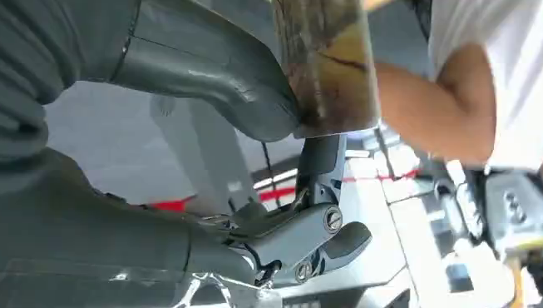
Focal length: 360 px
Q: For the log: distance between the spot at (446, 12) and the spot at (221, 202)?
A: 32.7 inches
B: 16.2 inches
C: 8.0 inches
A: A
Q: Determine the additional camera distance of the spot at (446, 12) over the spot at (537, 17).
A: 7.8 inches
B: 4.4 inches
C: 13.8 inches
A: B
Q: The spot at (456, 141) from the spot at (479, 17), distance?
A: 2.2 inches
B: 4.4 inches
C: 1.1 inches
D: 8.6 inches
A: D
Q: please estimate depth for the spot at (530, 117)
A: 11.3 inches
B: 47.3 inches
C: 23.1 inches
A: C
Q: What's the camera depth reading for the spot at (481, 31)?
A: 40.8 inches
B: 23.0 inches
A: B
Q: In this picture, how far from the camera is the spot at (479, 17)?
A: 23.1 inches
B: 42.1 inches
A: A
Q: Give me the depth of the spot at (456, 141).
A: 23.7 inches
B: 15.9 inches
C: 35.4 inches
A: A
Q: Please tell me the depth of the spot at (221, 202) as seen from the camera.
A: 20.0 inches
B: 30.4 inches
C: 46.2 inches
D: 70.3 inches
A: C
